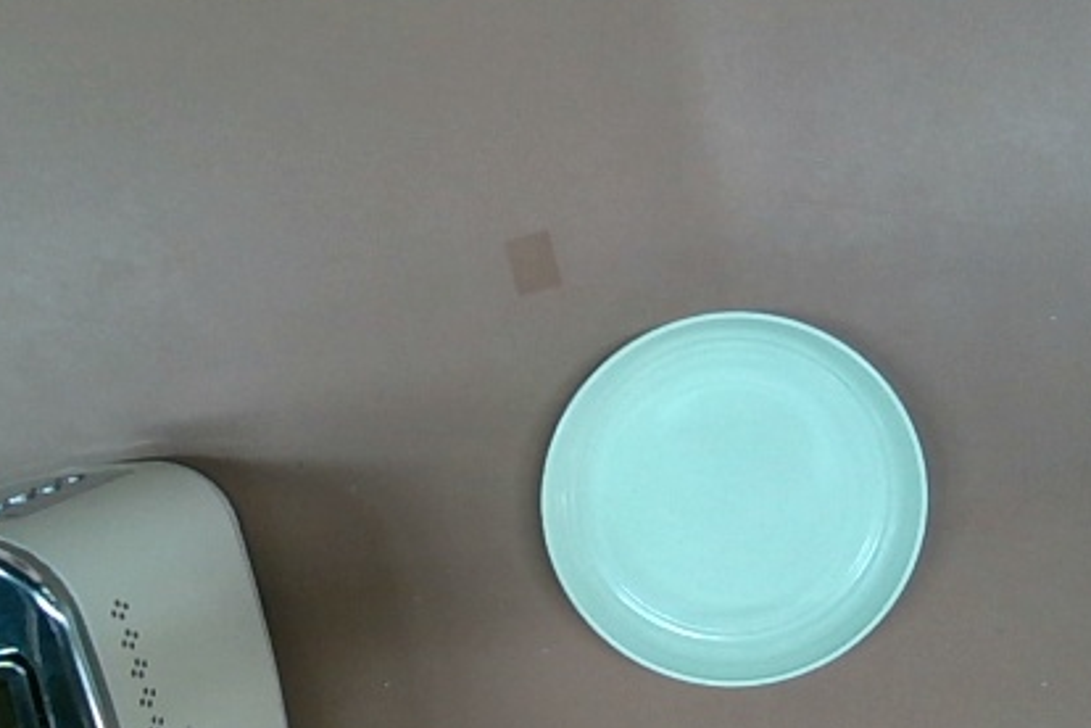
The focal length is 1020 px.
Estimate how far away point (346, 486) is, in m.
0.56
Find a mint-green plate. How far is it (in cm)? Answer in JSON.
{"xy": [731, 478], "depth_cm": 54.4}
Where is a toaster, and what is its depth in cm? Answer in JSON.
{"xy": [54, 634], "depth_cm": 39.1}
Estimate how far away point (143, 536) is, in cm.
46.4
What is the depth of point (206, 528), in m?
0.52
